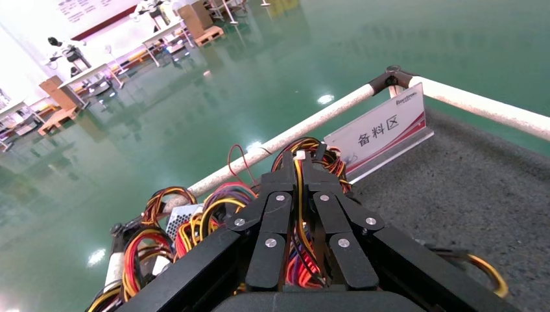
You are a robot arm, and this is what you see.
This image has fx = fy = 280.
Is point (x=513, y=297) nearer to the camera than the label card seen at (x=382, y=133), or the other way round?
point (x=513, y=297)
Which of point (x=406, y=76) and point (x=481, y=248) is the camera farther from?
point (x=406, y=76)
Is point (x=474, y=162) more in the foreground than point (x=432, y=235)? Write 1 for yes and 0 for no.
0
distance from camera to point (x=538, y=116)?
369 mm
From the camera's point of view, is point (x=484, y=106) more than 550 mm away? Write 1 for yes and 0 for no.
0
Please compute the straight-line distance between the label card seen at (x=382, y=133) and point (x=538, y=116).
205 mm
